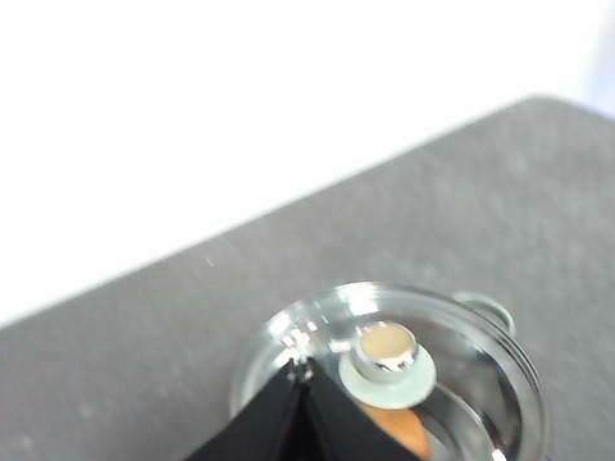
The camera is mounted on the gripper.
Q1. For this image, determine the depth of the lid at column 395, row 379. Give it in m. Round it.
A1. 0.41 m

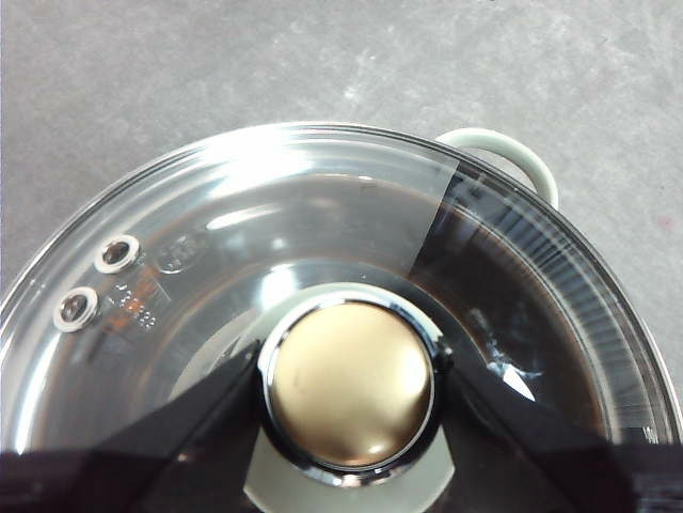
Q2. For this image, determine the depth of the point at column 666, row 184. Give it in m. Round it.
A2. 0.39 m

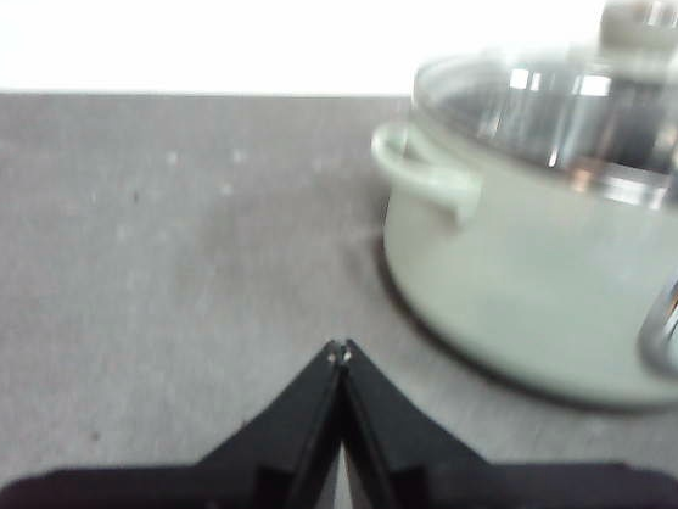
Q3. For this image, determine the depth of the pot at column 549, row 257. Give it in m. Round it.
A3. 0.26 m

